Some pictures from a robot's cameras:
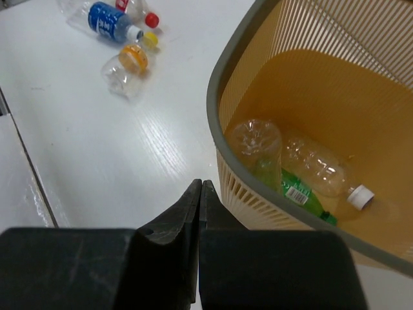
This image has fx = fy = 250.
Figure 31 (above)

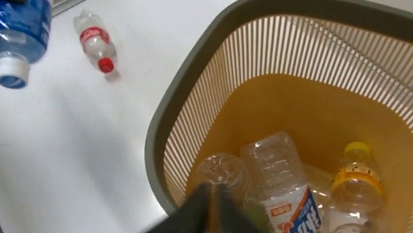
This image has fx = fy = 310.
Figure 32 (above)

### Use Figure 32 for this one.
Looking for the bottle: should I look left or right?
Left

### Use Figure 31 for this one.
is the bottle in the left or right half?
Right

